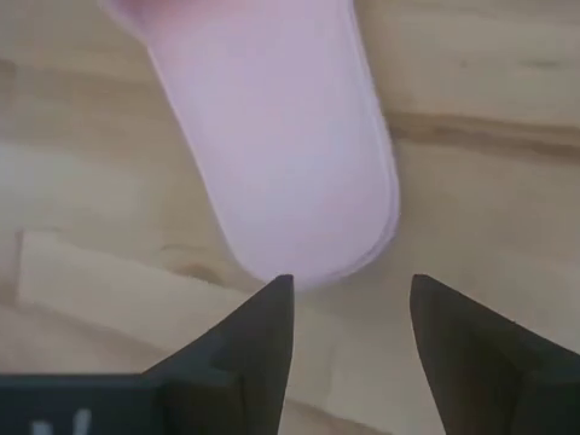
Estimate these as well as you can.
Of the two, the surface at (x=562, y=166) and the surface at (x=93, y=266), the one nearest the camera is the surface at (x=562, y=166).
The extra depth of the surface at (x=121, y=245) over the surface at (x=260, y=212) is 5.2 cm.
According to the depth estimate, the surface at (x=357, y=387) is 17.0 cm from the camera.
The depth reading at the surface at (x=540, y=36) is 14.0 cm.
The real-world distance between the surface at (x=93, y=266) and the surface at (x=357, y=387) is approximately 15.1 cm.
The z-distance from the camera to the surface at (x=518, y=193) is 14.5 cm.
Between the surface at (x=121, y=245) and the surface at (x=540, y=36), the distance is 21.2 cm.
